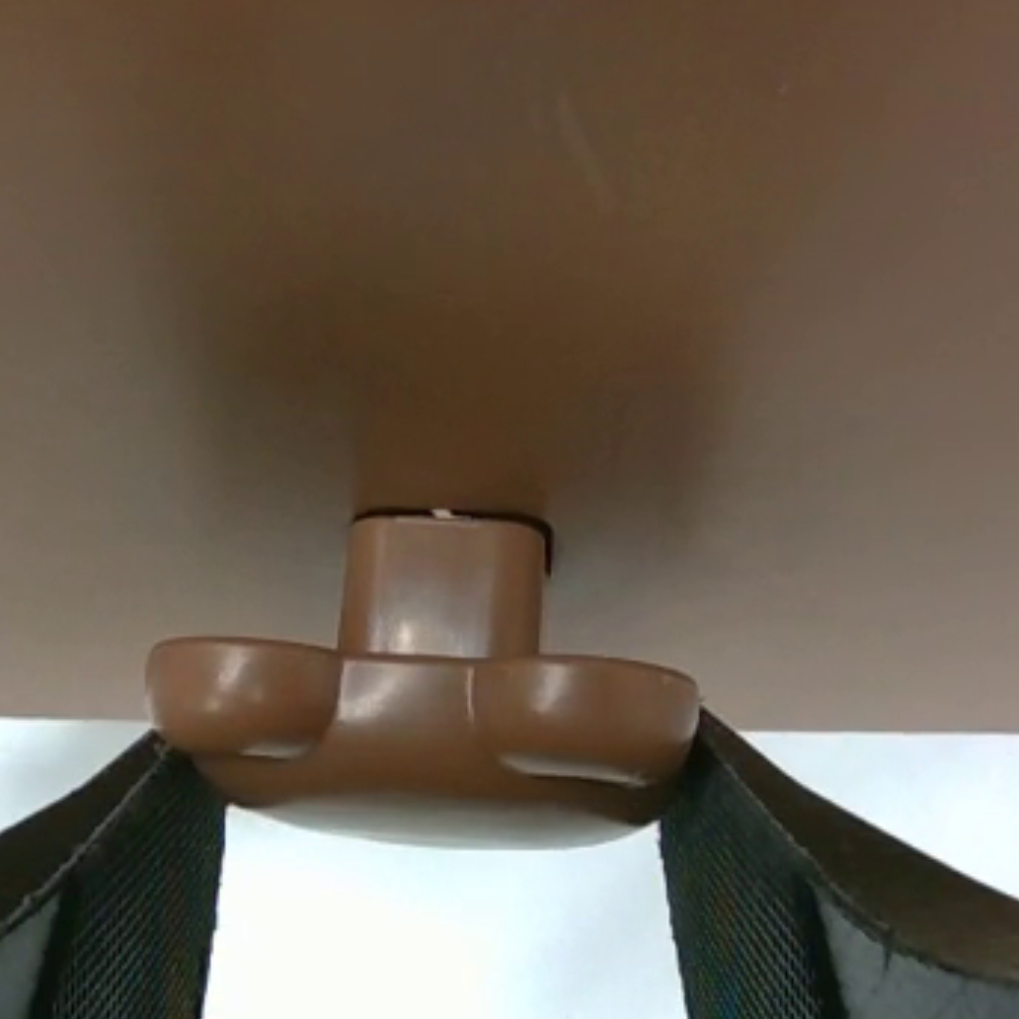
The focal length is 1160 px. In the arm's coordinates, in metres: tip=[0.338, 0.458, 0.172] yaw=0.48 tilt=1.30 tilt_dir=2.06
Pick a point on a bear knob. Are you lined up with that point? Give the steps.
Bear knob: pixel (428, 712)
Going straight down, the gripper lands at: (441, 727)
Error right in the image ≈ 0.001 m
Error up in the image ≈ -0.009 m
Image right, in the arm's axes = (cos(yaw), sin(yaw)) = (cos(0.48), sin(0.48)) = (0.887, 0.462)
Image up, in the arm's axes = (-sin(yaw), cos(yaw)) = (-0.462, 0.887)
Move = error right · image right + error up · image up = 0.001 · (0.887, 0.462) + (-0.009) · (-0.462, 0.887) = (0.005, -0.008) m
Goal = tip + move = (0.338, 0.458) + (0.005, -0.008) = (0.343, 0.450) m
Length of the move = √(0.005² + (-0.008)²) = 0.009 m
Lined up (within 0.02 m)? 0.009 < 0.02, so yes
